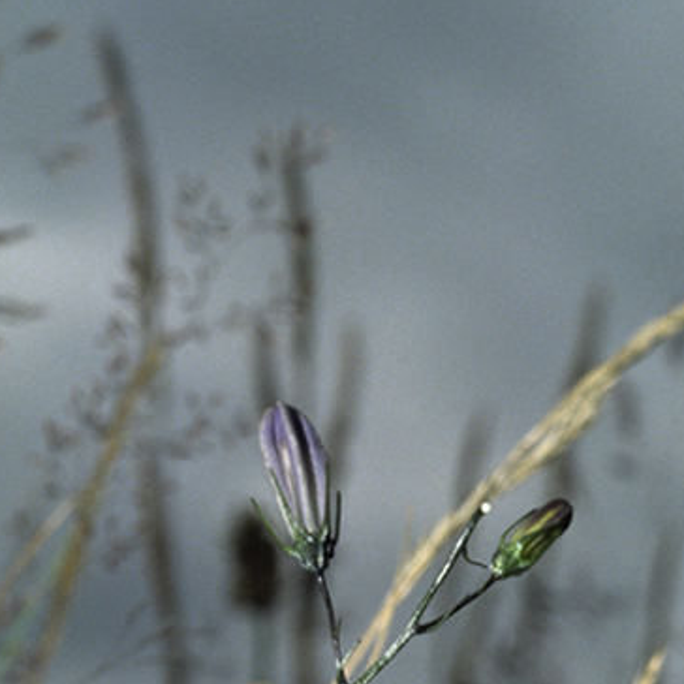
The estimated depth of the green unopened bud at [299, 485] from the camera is 22.4 cm.
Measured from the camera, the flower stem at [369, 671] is 21.4 cm away.
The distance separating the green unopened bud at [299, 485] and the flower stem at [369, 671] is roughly 2.3 cm.
